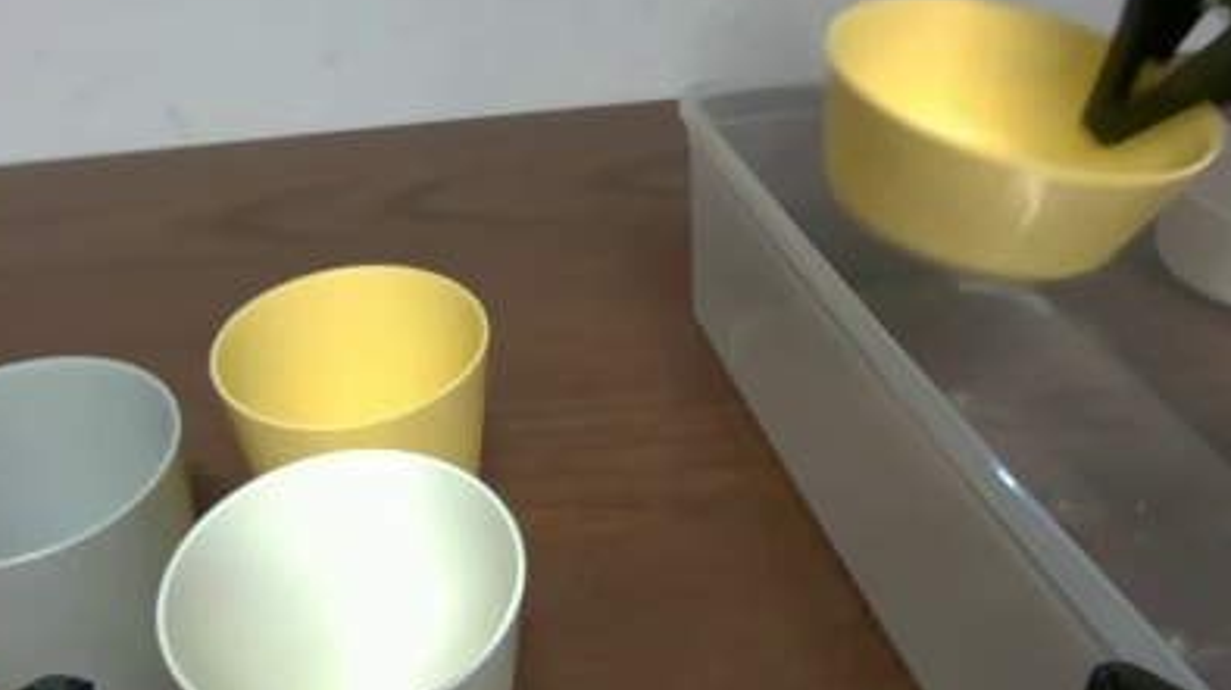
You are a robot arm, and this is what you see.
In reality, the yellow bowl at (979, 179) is 4.1 inches wide.
